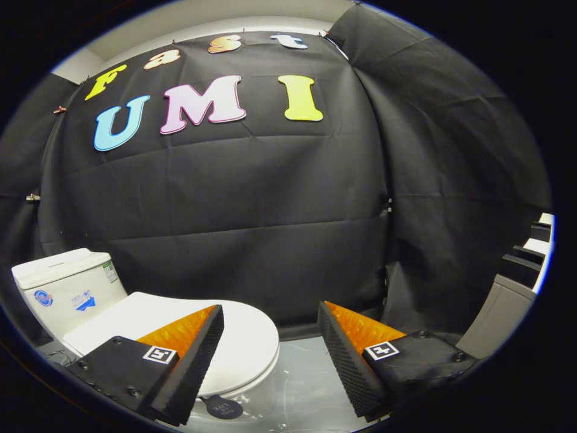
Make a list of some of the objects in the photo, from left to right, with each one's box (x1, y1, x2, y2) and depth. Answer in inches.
1. pink letter M: [160, 75, 246, 135]; 25.5 in
2. yellow letter I: [278, 75, 323, 121]; 27.4 in

